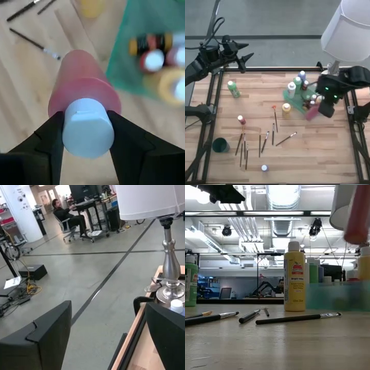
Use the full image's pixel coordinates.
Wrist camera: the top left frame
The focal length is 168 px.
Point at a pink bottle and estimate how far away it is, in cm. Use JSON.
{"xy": [81, 100], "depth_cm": 10.4}
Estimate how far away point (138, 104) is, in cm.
36.6
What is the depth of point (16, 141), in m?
0.451
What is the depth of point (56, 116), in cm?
9.5
